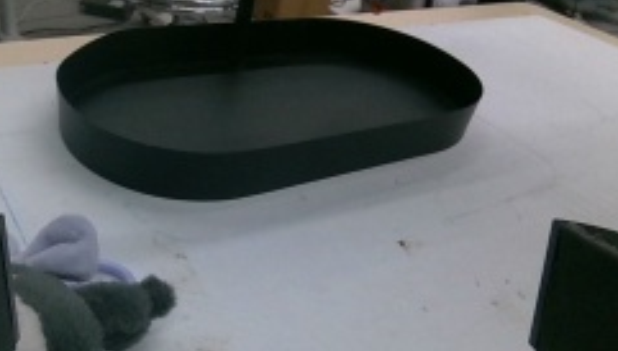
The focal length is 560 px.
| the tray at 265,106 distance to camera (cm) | 39 |
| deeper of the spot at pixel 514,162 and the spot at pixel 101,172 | spot at pixel 514,162 |
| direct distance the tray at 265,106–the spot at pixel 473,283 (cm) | 18 |
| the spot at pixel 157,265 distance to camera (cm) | 24 |
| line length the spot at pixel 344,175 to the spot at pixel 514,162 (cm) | 13 |
